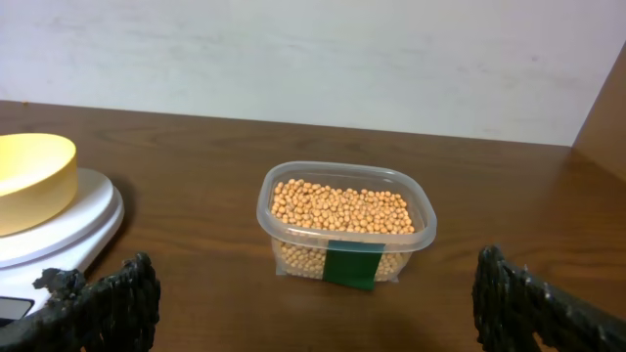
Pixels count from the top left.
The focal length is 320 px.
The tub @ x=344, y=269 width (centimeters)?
15.0 cm
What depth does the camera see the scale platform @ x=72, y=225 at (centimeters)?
27.6 cm
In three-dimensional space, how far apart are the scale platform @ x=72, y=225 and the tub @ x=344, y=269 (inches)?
9.5 in
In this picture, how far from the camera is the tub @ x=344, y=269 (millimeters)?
279 mm
